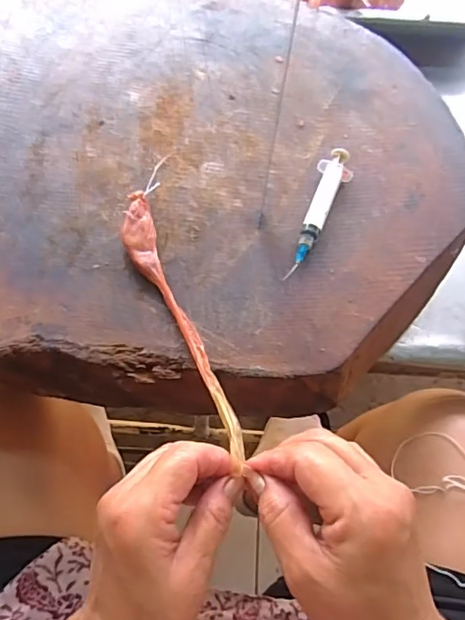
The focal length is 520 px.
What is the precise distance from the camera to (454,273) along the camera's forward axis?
1.607 ft

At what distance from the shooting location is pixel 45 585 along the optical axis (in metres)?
0.376

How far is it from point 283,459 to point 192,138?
25.7 centimetres

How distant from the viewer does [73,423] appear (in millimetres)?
483

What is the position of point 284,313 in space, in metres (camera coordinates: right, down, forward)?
(0.034, 0.003, 0.354)

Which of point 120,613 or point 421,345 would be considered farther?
point 421,345

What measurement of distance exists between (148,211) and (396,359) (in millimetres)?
242

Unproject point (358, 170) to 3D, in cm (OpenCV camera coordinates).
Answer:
(9.2, -10.3, 40.3)

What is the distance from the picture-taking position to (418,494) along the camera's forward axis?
437 millimetres

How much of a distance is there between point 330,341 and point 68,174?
8.91 inches

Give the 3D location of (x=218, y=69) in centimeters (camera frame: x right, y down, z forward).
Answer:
(-1.3, -19.8, 44.0)

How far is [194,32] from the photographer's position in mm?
454

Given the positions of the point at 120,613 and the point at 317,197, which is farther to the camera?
the point at 317,197

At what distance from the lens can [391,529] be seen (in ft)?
0.774

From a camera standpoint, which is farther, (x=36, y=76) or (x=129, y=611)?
(x=36, y=76)

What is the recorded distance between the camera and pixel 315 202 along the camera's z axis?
0.382 m

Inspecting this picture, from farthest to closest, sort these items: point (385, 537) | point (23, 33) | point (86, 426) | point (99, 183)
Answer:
point (86, 426)
point (23, 33)
point (99, 183)
point (385, 537)

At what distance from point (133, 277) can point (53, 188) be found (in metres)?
0.095

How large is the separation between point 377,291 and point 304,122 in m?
0.150

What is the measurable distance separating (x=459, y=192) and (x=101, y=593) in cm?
35.9

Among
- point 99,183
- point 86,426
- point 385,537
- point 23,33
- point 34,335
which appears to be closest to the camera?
point 385,537

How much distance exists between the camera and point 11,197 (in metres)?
0.372

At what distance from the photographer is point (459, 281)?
0.486 metres
